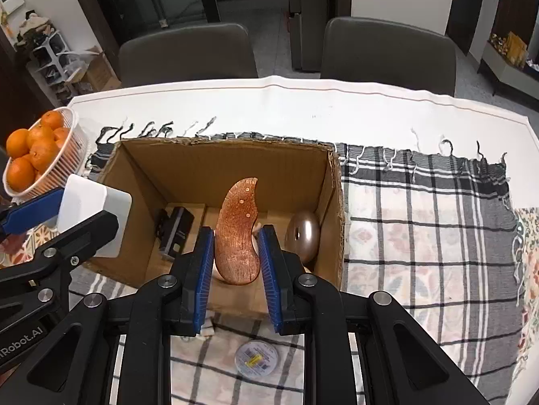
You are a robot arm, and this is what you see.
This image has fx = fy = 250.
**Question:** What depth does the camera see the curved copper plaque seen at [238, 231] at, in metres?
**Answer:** 0.119

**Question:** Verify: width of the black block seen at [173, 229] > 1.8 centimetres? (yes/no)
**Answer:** Yes.

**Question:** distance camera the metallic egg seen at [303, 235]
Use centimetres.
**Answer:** 26.5

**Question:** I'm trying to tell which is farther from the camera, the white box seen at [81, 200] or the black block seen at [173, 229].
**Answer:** black block

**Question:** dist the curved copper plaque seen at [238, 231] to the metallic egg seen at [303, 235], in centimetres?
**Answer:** 16.9

